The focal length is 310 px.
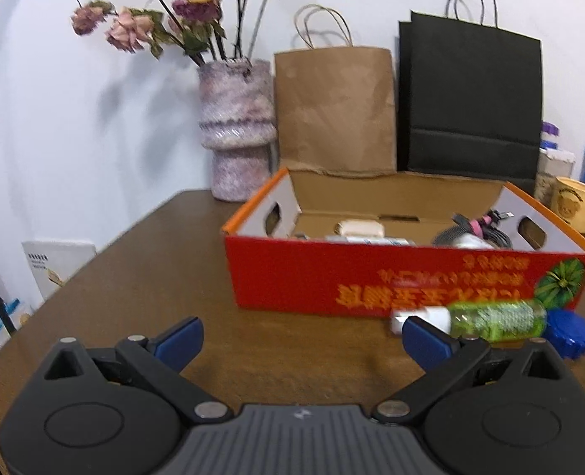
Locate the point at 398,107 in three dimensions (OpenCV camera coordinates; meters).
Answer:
(0.191, -0.238, 0.514)

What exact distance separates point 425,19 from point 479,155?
240 millimetres

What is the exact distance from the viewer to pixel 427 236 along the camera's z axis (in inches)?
14.96

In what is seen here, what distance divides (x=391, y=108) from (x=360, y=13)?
20.4cm

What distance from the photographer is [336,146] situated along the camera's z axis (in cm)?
50.9

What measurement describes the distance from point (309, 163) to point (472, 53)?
34.6 centimetres

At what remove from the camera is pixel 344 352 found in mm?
211

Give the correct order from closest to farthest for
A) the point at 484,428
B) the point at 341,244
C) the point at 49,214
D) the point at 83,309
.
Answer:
the point at 484,428 < the point at 341,244 < the point at 83,309 < the point at 49,214

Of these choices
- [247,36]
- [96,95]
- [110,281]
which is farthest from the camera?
[96,95]

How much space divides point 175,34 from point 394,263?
0.523 m

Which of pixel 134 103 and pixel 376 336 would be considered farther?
pixel 134 103

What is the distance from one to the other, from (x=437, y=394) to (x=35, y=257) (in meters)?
1.220

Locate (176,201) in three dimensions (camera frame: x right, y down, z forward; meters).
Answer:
(-0.219, -0.069, 0.558)

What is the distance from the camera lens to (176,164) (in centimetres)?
64.1

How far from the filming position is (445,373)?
0.232ft

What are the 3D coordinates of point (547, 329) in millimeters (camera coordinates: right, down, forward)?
(207, 75, 183)

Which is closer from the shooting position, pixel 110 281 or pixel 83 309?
pixel 83 309

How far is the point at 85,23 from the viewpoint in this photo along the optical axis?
362mm

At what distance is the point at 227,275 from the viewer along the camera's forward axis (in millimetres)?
315

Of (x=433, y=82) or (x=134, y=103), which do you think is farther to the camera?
(x=134, y=103)

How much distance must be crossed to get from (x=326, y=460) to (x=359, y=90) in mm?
525

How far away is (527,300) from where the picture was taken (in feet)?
0.654

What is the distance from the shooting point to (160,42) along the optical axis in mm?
395
